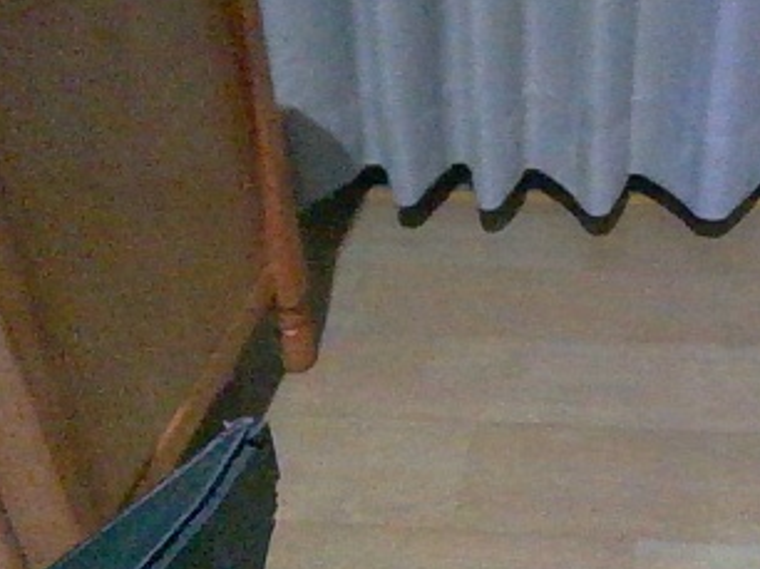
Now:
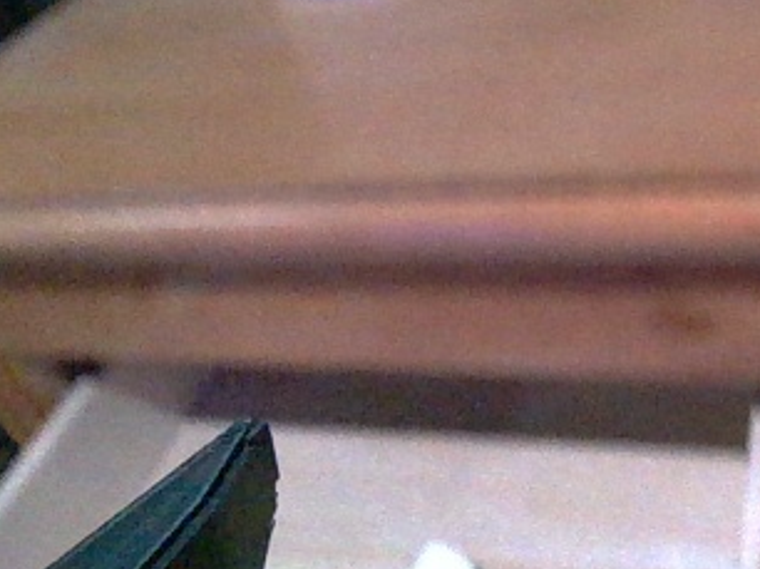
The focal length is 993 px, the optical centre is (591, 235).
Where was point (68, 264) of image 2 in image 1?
out of view
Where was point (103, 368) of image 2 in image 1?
out of view
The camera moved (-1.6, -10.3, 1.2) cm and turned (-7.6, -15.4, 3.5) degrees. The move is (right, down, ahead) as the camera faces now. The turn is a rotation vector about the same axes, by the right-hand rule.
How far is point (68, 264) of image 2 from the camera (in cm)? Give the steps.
In image 1: out of view, so can't triangulate
Depth ~ 40.2 cm
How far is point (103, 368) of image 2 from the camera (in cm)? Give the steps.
In image 1: out of view, so can't triangulate
Depth ~ 48.6 cm
